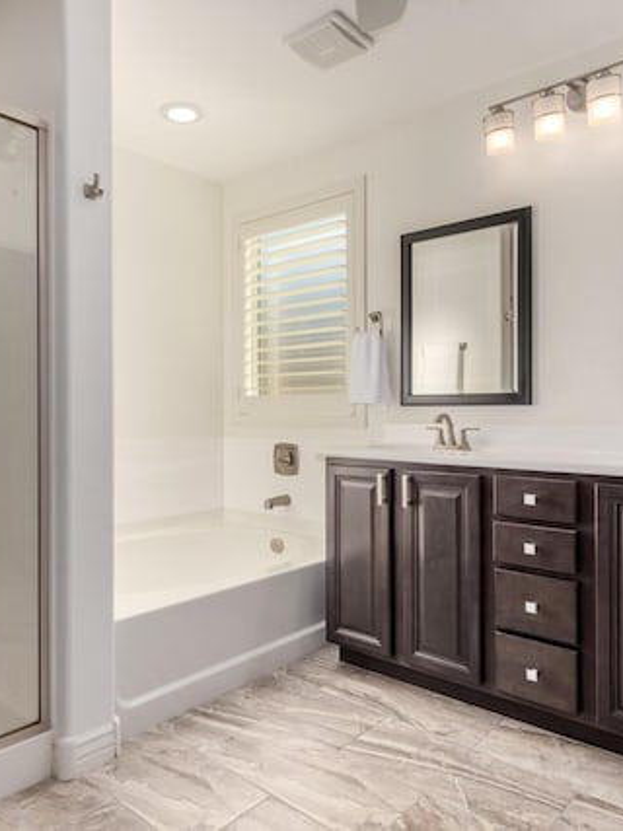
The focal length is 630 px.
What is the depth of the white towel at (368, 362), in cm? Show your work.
Opposite edges: (370, 329), (369, 405)
Actual size ≈ 35.9 cm
Apparent size = sqrt((370 - 369)^2 + (405 - 329)^2) = 76 px
Distance from the camera = focal length * actual size / apparent size = 630 * 35.9 / 76 = 297.6 cm
